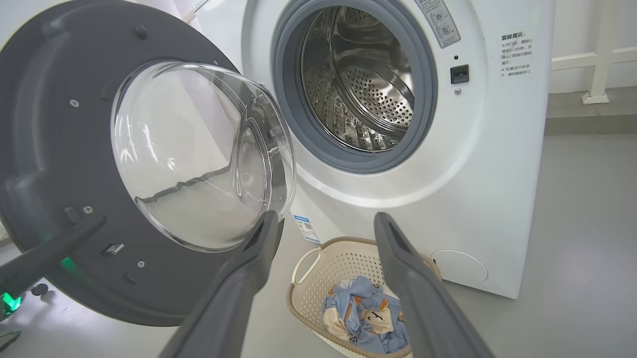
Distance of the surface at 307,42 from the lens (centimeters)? About 47 centimetres from the camera.
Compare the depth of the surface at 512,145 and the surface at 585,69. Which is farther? The surface at 585,69 sits farther back.
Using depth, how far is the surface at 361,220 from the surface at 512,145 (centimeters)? About 33 centimetres apart.
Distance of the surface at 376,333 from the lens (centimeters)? It's roughly 43 centimetres from the lens.
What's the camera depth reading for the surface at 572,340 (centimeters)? Its depth is about 37 centimetres.
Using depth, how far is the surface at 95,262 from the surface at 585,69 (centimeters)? Roughly 131 centimetres.
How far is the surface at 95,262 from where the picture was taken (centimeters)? Roughly 20 centimetres.
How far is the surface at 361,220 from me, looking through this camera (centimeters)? Estimated at 56 centimetres.
